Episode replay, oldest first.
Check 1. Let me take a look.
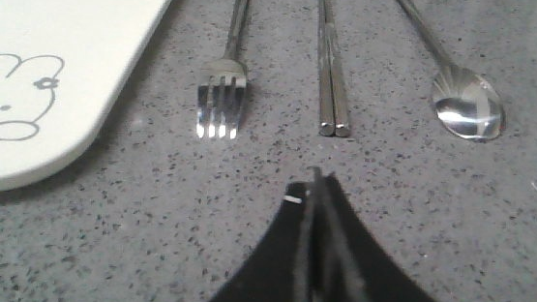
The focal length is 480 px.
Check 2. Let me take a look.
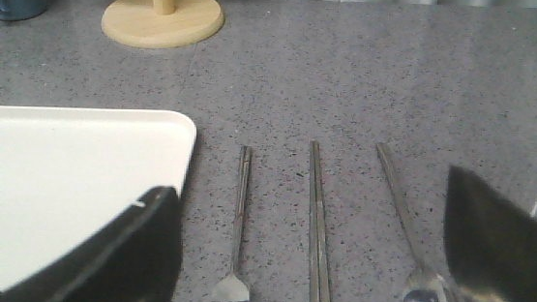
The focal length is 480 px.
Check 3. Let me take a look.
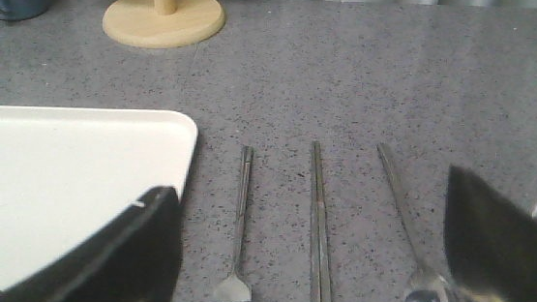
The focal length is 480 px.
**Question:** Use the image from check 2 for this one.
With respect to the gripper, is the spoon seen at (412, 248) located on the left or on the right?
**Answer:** The spoon seen at (412, 248)? right.

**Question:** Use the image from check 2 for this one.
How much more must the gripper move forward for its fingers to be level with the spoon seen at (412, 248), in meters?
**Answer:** 0.188 meters forward.

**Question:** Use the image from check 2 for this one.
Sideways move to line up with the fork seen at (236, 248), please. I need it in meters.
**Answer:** Close to 0.054 meters left.

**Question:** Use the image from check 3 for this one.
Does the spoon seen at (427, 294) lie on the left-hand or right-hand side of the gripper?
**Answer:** Right, no doubt.

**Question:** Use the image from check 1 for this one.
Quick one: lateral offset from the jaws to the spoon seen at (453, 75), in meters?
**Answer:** Estimate: 0.080 meters right.

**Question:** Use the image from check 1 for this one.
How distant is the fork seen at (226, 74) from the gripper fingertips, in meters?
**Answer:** 0.133 meters, roughly.

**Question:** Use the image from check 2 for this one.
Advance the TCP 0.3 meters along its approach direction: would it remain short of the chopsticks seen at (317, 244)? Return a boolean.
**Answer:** False

